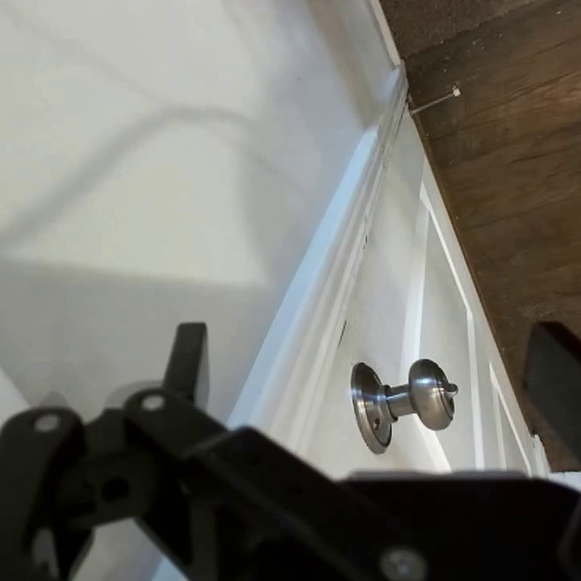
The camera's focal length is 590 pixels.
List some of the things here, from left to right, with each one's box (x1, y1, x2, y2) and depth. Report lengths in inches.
1. white door: [297, 115, 547, 477]; 29.2 in
2. metal door knob: [351, 359, 458, 454]; 16.5 in

